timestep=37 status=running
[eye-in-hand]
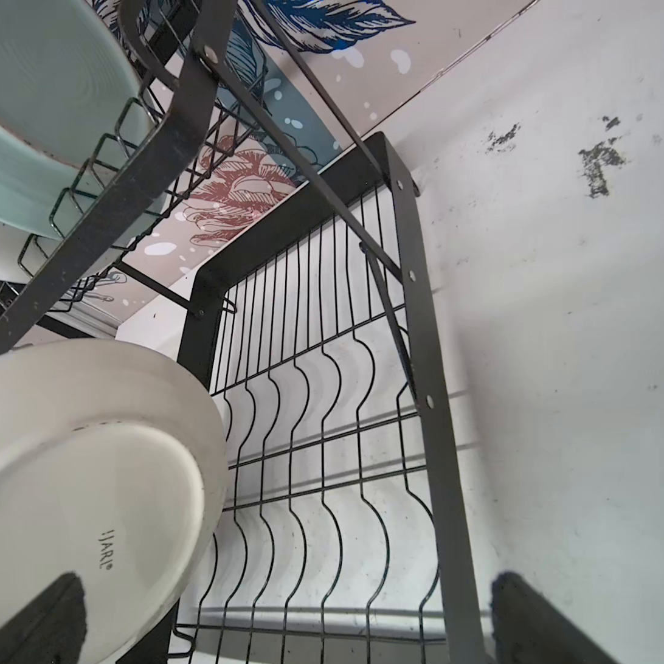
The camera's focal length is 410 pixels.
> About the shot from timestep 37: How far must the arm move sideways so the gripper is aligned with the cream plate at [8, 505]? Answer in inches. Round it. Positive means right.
-5
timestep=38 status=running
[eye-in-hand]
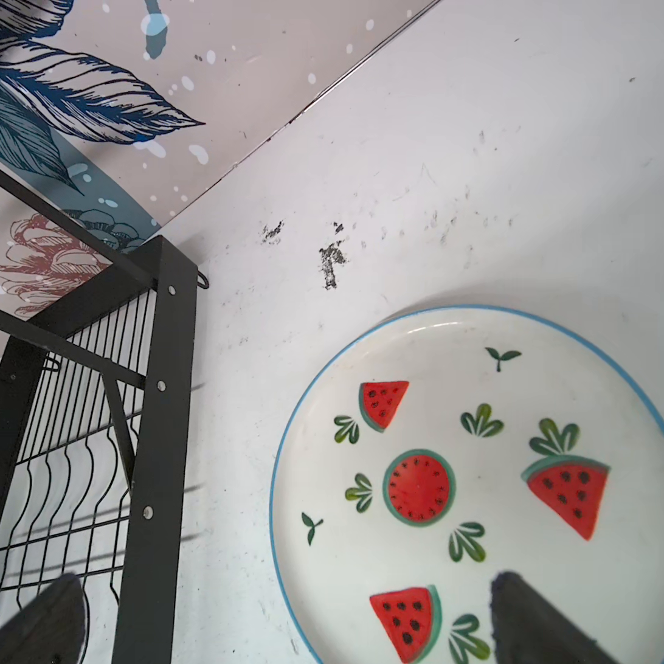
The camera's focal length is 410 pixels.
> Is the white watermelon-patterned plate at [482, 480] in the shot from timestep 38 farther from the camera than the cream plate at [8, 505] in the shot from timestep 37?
yes
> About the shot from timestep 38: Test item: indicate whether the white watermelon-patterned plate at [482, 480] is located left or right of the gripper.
right
